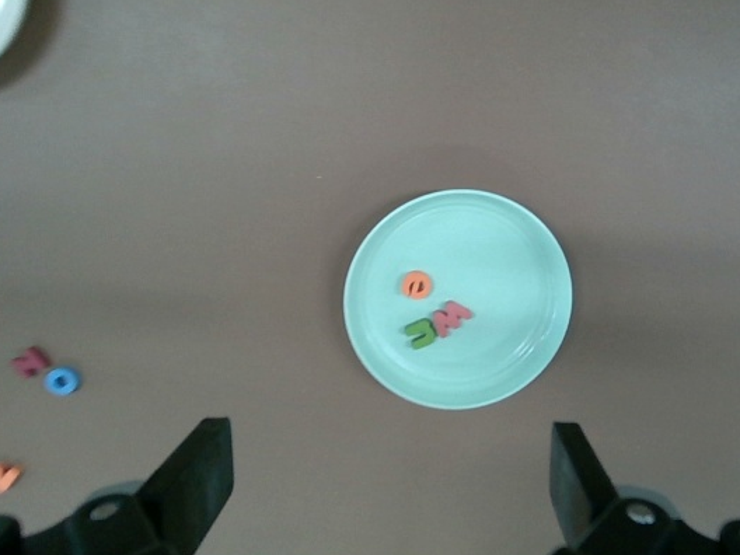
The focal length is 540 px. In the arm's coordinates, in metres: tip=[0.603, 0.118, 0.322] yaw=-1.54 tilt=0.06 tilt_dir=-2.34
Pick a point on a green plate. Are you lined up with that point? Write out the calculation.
Green plate: at (499, 275)
Spot straight below the gripper: (401, 247)
Offset right in the image ≈ 0.087 m
Offset up in the image ≈ -0.028 m
Image right, in the arm's axes = (cos(yaw), sin(yaw)) = (cos(-1.54), sin(-1.54)) = (0.031, -1.000)
Image up, in the arm's axes = (-sin(yaw), cos(yaw)) = (1.000, 0.031)
Move = offset right · image right + offset up · image up = 0.087 · (0.031, -1.000) + (-0.028) · (1.000, 0.031) = (-0.025, -0.088) m
Goal = tip + move = (0.603, 0.118) + (-0.025, -0.088) = (0.578, 0.030) m
Distance to move = √((-0.025)² + (-0.088)²) = 0.091 m
Lined up (within 0.02 m)? 0.091 ≥ 0.02, so no
